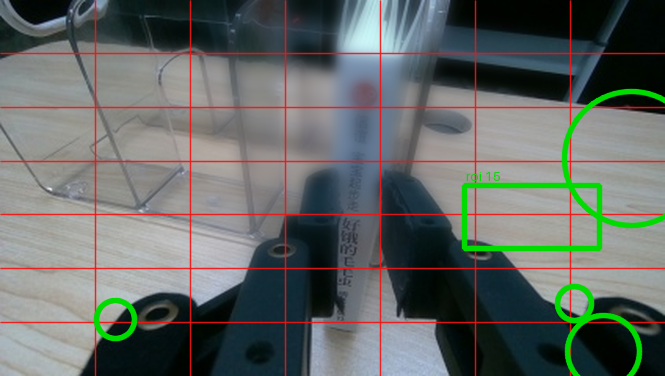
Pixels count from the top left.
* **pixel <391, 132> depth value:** 9.5 centimeters
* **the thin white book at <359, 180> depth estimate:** 10.5 centimeters
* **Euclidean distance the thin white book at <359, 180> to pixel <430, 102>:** 28.5 centimeters
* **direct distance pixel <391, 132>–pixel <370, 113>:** 0.8 centimeters
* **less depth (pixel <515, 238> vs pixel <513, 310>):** pixel <513, 310>
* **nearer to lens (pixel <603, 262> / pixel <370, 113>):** pixel <370, 113>
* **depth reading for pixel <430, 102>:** 35.9 centimeters
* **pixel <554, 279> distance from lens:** 19.3 centimeters
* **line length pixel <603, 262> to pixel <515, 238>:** 5.0 centimeters
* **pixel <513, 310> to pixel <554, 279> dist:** 17.2 centimeters
